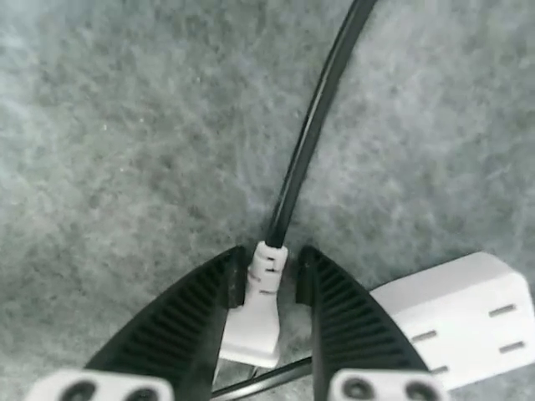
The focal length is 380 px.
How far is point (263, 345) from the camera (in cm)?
12.0
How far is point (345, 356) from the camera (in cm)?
8.3
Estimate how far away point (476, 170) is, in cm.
11.0
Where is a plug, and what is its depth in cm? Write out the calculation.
Pixel: (255, 322)
Edges: (246, 363), (272, 248)
Size in pixels = √((272 − 246)² + (363 − 248)²) = 118 px
Physical size ≈ 3.9 cm
Distance from the camera = focal length × physical size ÷ size in pixels = 380 × 3.9 ÷ 118 = 12.6 cm
